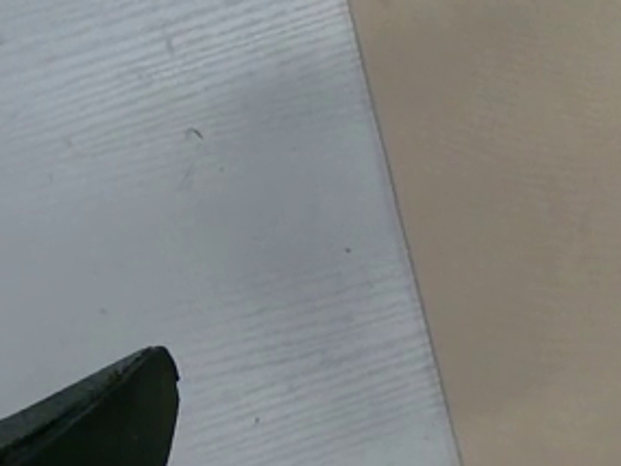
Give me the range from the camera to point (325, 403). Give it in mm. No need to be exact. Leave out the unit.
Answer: 334
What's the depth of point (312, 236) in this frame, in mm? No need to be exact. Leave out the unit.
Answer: 323
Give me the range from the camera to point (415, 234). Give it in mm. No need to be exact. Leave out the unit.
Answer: 323
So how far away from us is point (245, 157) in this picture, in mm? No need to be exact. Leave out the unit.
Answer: 318
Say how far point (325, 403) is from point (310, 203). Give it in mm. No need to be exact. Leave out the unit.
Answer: 78
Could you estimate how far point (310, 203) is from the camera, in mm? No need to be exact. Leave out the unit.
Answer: 321
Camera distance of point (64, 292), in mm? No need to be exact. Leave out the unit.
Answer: 324
